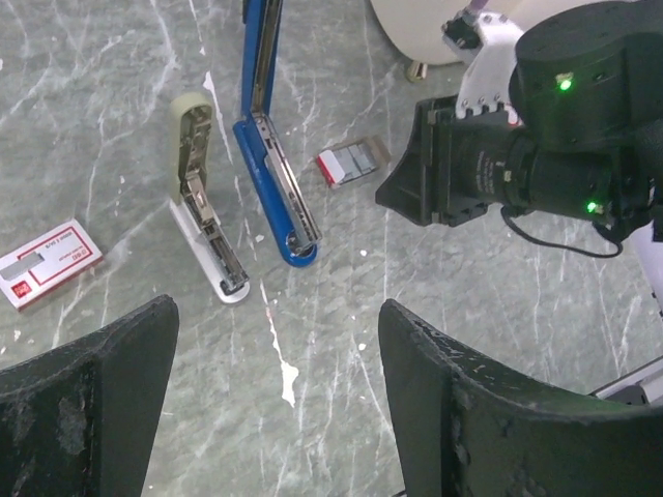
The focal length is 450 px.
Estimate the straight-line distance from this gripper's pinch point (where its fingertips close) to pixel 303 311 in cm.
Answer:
26.7

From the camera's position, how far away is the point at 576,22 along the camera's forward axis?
0.247 m

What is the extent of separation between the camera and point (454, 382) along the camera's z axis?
3.18 inches

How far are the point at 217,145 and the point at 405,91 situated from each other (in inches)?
10.49

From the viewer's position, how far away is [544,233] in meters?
0.614

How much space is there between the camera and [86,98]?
0.369m

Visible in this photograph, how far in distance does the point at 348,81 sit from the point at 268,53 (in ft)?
0.539

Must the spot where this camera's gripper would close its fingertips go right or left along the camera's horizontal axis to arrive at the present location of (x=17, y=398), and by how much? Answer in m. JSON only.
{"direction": "left", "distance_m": 0.027}

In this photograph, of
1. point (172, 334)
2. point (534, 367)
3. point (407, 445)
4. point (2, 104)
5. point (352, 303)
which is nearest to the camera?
point (407, 445)

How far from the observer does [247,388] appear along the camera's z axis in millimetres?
368

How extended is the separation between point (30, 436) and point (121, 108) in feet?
1.253

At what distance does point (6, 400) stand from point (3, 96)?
0.382 metres

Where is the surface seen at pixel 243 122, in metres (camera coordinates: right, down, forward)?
(-0.085, -0.121, 0.426)

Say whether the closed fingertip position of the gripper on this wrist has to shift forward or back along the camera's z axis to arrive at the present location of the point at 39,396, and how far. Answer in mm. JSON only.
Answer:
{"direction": "back", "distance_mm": 83}

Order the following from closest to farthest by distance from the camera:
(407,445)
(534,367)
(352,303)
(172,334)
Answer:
(407,445) < (172,334) < (352,303) < (534,367)

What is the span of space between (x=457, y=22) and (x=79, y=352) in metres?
0.332

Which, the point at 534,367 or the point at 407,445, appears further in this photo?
the point at 534,367

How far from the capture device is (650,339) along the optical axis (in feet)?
2.177

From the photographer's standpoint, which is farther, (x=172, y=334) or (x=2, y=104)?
(x=2, y=104)

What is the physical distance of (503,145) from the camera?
0.315m

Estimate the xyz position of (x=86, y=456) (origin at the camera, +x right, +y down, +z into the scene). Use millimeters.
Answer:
(-46, 39, 80)

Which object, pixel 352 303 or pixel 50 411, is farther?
pixel 352 303

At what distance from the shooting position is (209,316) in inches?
14.56

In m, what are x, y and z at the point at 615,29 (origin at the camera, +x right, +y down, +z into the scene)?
(0.137, -0.106, 0.226)

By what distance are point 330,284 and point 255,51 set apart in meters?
0.219

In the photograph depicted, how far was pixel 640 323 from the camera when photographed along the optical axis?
66.3 centimetres

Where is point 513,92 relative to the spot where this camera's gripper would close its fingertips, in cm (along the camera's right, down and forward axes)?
(12.5, -11.0, 12.4)
